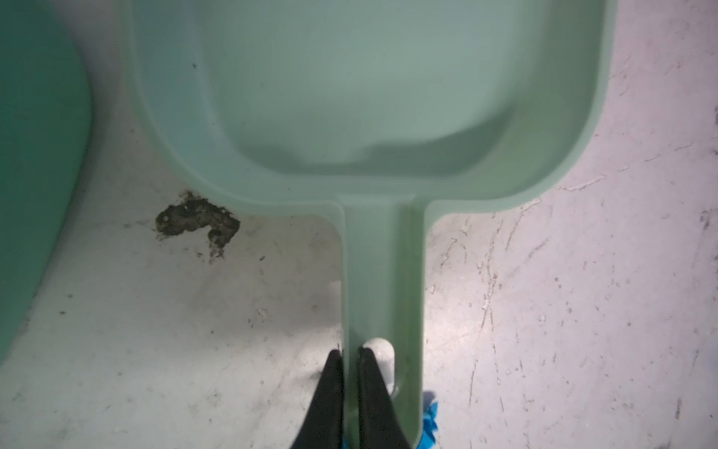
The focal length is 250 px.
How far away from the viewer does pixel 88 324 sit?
10.5cm

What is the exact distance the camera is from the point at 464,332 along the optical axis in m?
0.119

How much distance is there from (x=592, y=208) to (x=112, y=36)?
210 mm

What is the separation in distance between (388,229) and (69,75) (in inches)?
4.49

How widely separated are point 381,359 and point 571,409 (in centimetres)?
11.1

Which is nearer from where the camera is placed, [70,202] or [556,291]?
[70,202]

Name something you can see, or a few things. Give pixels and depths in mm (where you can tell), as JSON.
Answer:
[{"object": "dark stain", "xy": [195, 222], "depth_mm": 103}, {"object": "blue scrap", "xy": [429, 420]}, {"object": "mint-green dustpan", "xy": [369, 97], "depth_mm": 102}]

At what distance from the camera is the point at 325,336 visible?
0.372 feet

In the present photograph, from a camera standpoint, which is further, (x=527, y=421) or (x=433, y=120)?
(x=527, y=421)

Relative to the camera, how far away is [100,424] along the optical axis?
0.110 m

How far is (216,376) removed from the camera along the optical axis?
111 millimetres

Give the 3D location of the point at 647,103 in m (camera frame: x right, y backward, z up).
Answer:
(0.133, -0.114, 0.049)

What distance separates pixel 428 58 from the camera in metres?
0.102

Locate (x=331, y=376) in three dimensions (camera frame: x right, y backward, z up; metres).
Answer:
(-0.006, -0.076, -0.044)

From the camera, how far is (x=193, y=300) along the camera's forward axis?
0.107m

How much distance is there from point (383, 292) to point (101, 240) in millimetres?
114

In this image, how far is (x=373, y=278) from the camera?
8.4 centimetres
